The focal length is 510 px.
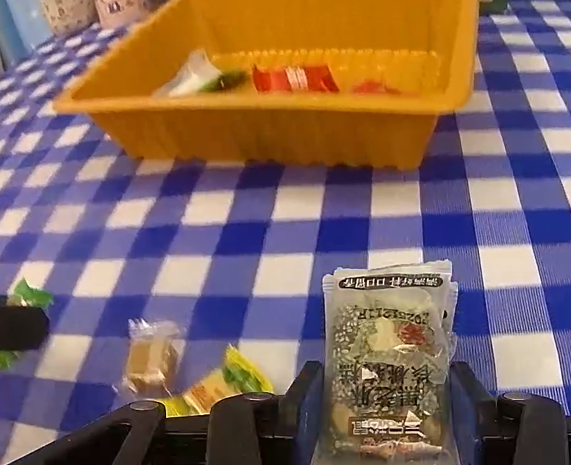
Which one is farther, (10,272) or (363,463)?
(10,272)

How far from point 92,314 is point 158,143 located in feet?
0.437

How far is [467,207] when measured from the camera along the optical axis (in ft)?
0.883

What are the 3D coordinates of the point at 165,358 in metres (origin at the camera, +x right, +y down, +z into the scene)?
(-0.055, 0.055, 0.223)

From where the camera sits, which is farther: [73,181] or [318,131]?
[73,181]

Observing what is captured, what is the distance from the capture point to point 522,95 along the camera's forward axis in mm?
343

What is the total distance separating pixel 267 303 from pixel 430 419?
0.439ft

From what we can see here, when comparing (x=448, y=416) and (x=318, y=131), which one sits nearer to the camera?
(x=448, y=416)

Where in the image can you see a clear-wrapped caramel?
(150, 360)

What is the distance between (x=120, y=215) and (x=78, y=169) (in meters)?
0.090

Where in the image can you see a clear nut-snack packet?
[387, 365]

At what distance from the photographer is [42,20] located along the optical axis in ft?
3.886

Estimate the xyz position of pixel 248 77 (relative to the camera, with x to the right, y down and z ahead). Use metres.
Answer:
(-0.034, -0.131, 0.429)

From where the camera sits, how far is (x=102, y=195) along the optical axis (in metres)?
0.349

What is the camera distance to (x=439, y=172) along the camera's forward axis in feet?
0.971

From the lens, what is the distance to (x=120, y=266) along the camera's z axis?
0.291 m

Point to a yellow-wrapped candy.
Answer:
[218,386]

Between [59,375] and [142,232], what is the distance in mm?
103

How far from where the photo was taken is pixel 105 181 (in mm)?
361

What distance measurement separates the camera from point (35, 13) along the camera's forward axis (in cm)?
117.5
